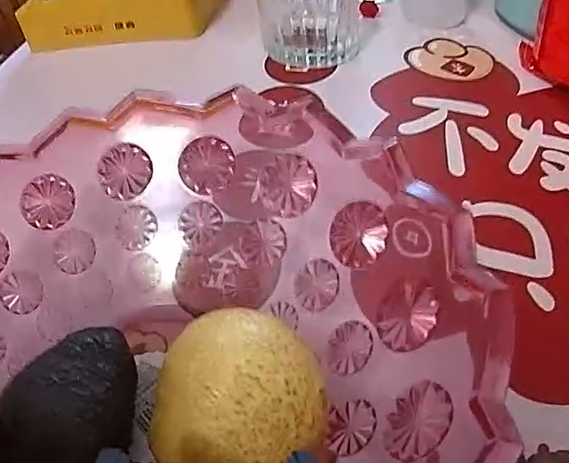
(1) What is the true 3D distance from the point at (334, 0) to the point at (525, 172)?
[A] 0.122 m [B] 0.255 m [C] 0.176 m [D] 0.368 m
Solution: [C]
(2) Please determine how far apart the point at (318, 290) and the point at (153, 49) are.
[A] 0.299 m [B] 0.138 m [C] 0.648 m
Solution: [A]
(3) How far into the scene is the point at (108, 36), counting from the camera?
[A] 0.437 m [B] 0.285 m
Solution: [A]
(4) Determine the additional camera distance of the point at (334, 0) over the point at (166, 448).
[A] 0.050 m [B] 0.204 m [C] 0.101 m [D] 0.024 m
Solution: [B]
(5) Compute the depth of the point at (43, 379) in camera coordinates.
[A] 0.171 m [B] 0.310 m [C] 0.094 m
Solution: [A]
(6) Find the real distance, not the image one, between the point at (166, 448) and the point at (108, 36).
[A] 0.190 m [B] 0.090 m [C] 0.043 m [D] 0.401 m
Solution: [D]
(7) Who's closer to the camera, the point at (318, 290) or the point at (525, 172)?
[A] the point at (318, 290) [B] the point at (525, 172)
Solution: [A]
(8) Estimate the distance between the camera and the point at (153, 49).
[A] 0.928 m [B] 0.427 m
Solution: [B]
